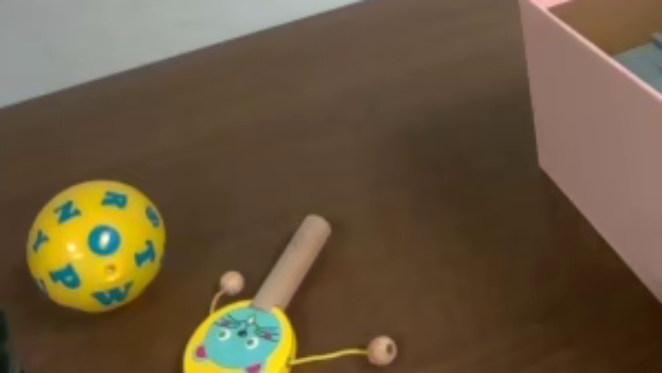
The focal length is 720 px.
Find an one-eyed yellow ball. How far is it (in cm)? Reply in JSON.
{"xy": [100, 228], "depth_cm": 33.1}
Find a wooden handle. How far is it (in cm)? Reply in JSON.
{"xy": [290, 270], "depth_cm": 34.2}
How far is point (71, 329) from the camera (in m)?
0.359
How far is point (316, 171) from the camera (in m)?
0.429
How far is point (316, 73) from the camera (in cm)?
53.4
